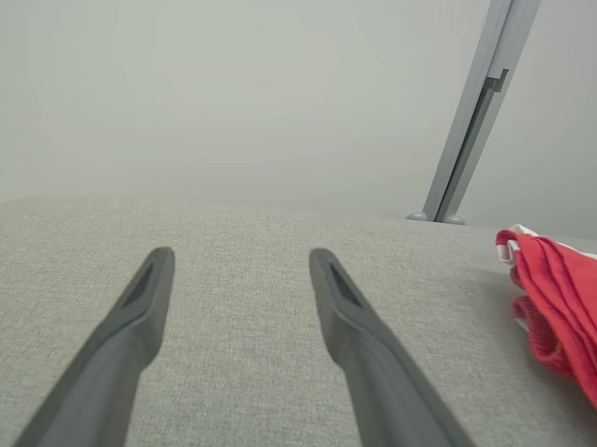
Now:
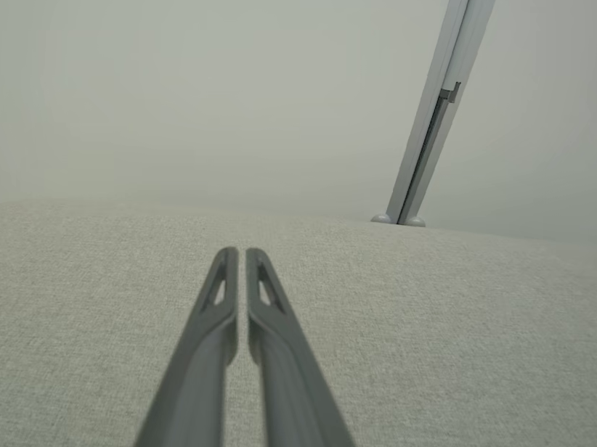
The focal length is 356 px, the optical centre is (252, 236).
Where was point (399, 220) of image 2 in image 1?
[436, 218]
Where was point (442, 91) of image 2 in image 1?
[487, 79]
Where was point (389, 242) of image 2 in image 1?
[442, 243]
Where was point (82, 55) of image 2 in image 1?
[104, 46]
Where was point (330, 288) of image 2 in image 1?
[385, 295]
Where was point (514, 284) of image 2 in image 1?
hidden
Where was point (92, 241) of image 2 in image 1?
[117, 239]
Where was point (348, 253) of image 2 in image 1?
[400, 255]
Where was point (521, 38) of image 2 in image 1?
[575, 21]
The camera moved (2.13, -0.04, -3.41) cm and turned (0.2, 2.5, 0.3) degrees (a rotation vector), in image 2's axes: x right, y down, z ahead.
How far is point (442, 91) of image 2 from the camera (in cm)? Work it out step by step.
Match in image 1: (487, 79)
Lens distortion: too large to triangulate
Estimated depth ≈ 61.5 cm
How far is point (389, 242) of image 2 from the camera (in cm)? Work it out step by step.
Match in image 1: (442, 243)
Lens distortion: small
Without the rotation = (442, 243) rotated by (-0.2, -2.5, -0.3) degrees = (423, 243)
Shift in x = 423 - 389 = 34 px
Pixels from centre = 423 - 252 = 171 px
Depth = (focal length × move right - pixels from centre × move ahead) / shift = (356 × 2.13 - 171 × (-3.41)) / 34 = (758.28 - (-583.11)) / 34 = 1341.39 / 34 = 39.5 cm
